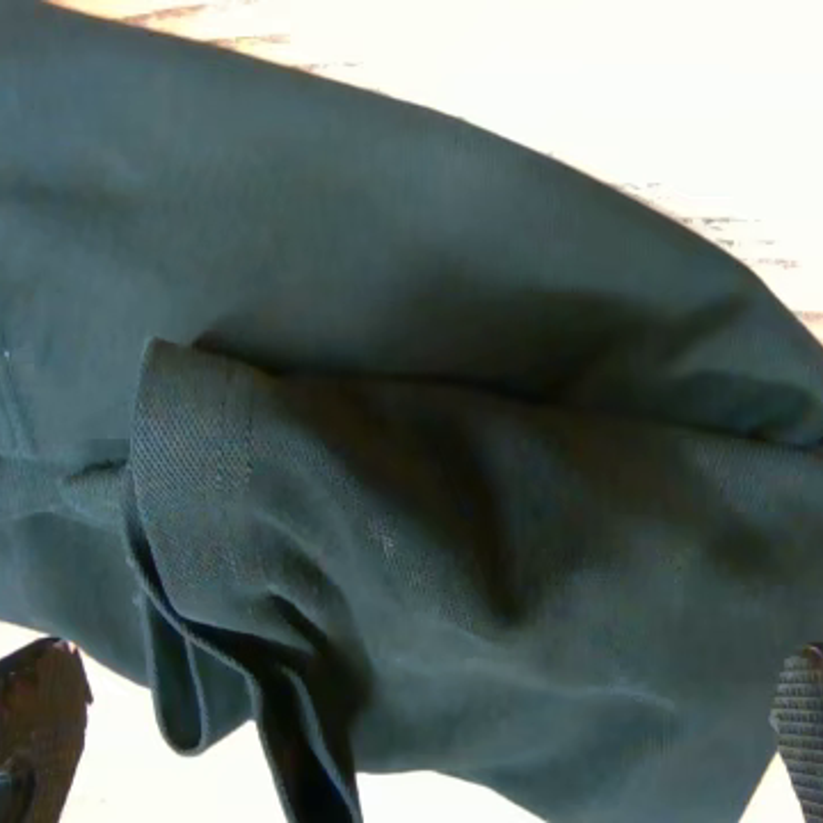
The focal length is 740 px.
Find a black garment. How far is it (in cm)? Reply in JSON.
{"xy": [257, 515], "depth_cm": 14.4}
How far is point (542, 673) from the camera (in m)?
0.153
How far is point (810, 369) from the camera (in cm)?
16.6
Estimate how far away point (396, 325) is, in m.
0.178
